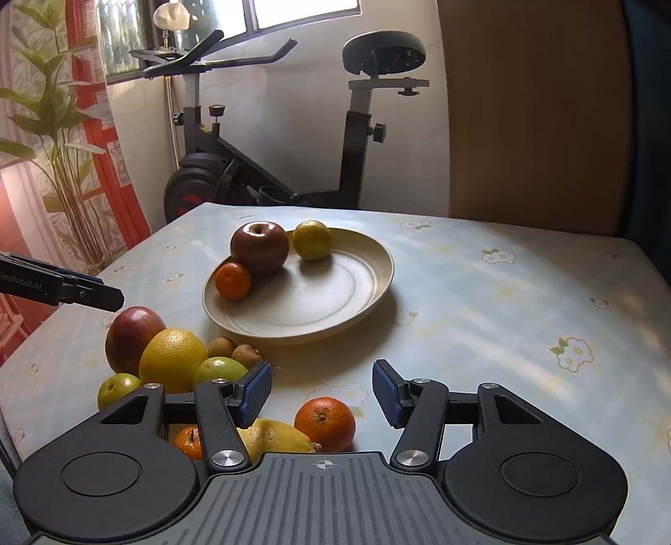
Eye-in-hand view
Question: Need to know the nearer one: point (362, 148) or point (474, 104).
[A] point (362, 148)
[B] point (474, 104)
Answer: [B] point (474, 104)

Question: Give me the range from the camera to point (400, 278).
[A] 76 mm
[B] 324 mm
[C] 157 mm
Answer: [B] 324 mm

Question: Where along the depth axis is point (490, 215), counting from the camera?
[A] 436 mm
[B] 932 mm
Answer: [A] 436 mm

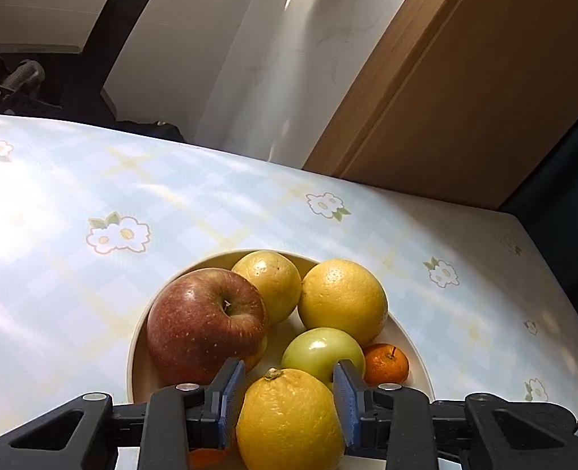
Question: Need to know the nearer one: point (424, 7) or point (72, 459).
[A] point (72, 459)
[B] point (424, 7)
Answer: [A] point (72, 459)

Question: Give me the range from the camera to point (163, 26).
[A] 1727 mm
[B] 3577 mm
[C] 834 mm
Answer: [C] 834 mm

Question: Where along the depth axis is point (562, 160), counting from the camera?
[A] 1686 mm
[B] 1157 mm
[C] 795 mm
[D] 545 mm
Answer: [D] 545 mm

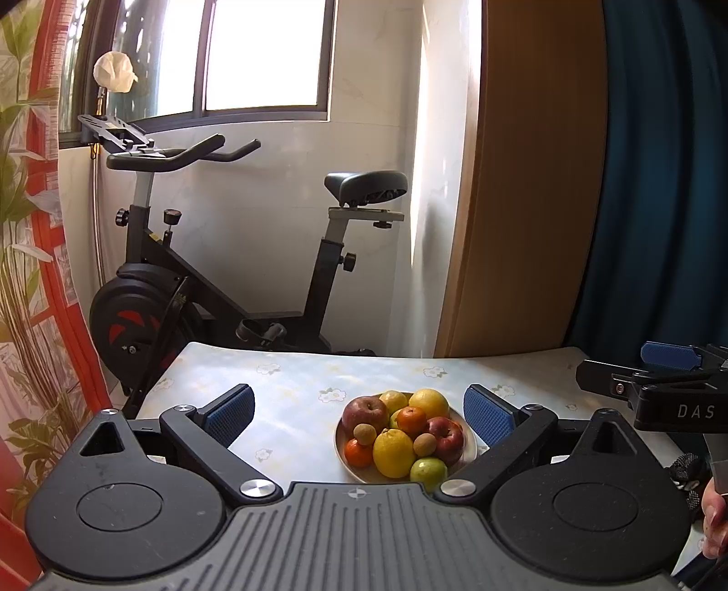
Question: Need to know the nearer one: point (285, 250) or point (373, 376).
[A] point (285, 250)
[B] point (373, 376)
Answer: [B] point (373, 376)

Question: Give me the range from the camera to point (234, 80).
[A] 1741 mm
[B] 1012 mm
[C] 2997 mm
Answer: [B] 1012 mm

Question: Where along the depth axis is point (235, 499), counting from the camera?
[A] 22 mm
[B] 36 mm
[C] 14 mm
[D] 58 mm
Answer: [D] 58 mm

